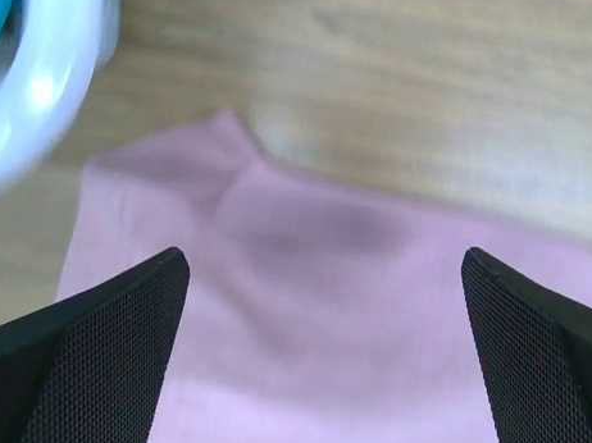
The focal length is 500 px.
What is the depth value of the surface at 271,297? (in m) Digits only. 0.210
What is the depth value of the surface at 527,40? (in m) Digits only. 0.184
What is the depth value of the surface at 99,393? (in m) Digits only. 0.103
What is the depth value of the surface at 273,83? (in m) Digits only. 0.194
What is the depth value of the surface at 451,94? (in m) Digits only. 0.190
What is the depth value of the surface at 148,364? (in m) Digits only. 0.126
